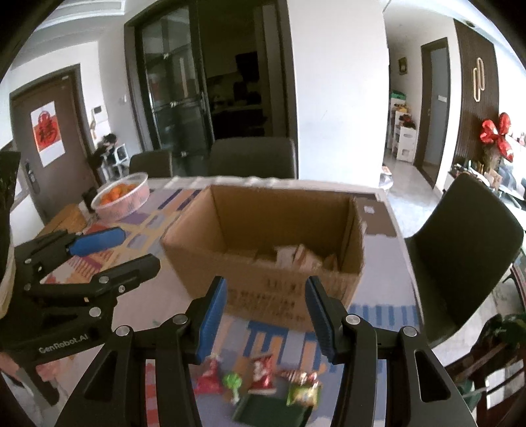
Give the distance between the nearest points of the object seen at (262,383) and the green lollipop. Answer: Roughly 12 millimetres
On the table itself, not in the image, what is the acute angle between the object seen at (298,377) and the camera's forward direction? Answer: Roughly 78 deg
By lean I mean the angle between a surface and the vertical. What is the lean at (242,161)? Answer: Roughly 27 deg
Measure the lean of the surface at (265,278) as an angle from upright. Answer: Roughly 2 deg
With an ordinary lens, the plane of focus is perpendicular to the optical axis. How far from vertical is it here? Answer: Roughly 34 deg
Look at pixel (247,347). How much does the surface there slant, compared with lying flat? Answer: Roughly 0 deg
